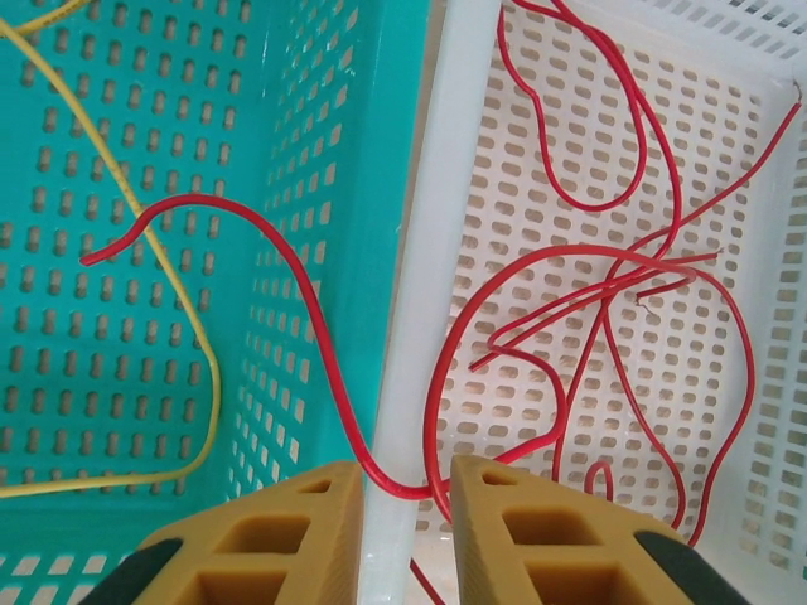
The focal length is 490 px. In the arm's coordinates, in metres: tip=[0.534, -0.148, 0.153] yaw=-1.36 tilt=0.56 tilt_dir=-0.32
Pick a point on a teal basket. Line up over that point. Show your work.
Teal basket: pixel (275, 106)
Where the gripper would land: (373, 447)
Gap right in the picture: about -0.018 m
Gap up in the picture: about 0.115 m
Picture right, in the arm's axes = (cos(yaw), sin(yaw)) = (cos(-1.36), sin(-1.36)) = (0.209, -0.978)
Picture up, in the arm's axes = (-sin(yaw), cos(yaw)) = (0.978, 0.209)
Move = gap right * picture right + gap up * picture up = -0.018 * (0.209, -0.978) + 0.115 * (0.978, 0.209) = (0.109, 0.042) m
Goal = tip + move = (0.534, -0.148) + (0.109, 0.042) = (0.643, -0.106) m
Distance to move = sqrt(0.109^2 + 0.042^2) = 0.117 m
Lined up before moving (within 0.02 m)? 0.117 >= 0.02, so no
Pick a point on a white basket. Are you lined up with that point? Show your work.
White basket: pixel (715, 63)
Where the gripper would land: (373, 447)
Gap right in the picture: about 0.211 m
Gap up in the picture: about 0.165 m
Picture right, in the arm's axes = (cos(yaw), sin(yaw)) = (cos(-1.36), sin(-1.36)) = (0.209, -0.978)
Picture up, in the arm's axes = (-sin(yaw), cos(yaw)) = (0.978, 0.209)
Move = gap right * picture right + gap up * picture up = 0.211 * (0.209, -0.978) + 0.165 * (0.978, 0.209) = (0.205, -0.172) m
Goal = tip + move = (0.534, -0.148) + (0.205, -0.172) = (0.739, -0.320) m
Distance to move = sqrt(0.205^2 + (-0.172)^2) = 0.268 m
Lined up (within 0.02 m)? 0.268 >= 0.02, so no
